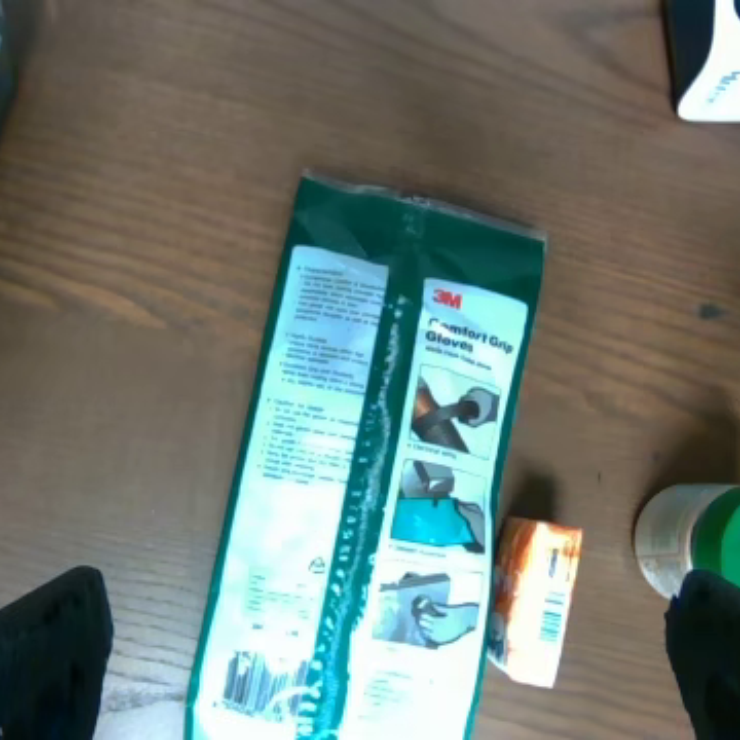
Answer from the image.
Query: How broad is the small orange box?
Result: 34 millimetres.
Query: How long is the small orange box at its longest point?
Result: 76 millimetres.
